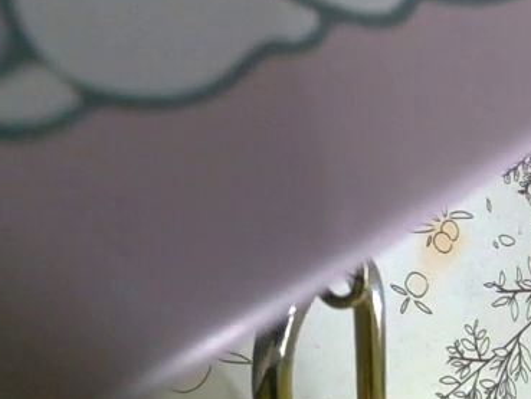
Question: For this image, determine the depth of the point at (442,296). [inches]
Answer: 4.7 inches.

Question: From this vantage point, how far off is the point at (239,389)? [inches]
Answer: 3.8 inches.

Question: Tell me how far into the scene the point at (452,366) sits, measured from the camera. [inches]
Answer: 4.5 inches.

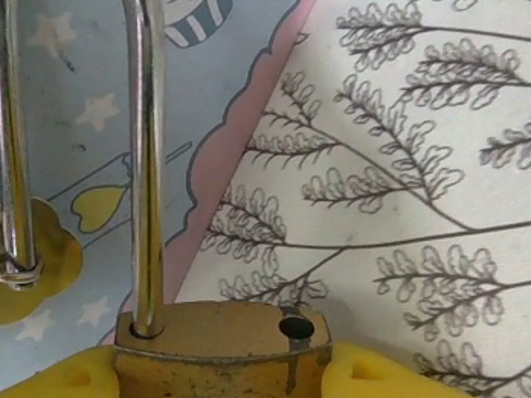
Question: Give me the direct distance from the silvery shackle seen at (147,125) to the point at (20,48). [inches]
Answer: 0.9 inches.

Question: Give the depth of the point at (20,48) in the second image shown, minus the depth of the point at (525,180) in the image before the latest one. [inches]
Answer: -2.4 inches.

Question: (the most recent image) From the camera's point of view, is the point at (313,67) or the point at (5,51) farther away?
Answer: The point at (313,67).

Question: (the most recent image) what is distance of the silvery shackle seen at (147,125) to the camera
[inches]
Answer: 2.9 inches.

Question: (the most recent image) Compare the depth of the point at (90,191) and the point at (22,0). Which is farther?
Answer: The point at (90,191).

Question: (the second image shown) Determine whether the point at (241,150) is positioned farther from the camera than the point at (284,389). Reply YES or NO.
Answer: YES.

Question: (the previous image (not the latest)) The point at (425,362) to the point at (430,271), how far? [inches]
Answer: 0.8 inches.

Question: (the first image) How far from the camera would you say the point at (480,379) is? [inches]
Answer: 4.6 inches.

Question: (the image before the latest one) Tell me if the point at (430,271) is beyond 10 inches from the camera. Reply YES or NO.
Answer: NO.

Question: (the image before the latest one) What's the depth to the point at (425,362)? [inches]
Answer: 4.4 inches.

